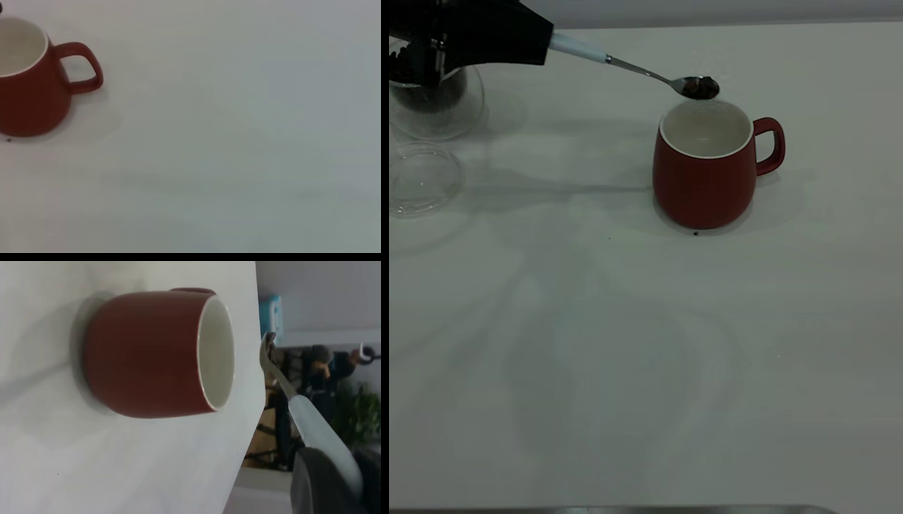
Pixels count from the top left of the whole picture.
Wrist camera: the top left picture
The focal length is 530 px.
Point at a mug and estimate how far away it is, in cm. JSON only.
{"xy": [27, 79], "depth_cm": 47.6}
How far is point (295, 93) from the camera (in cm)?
60.8
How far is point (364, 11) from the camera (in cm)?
68.9
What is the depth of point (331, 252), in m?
0.511
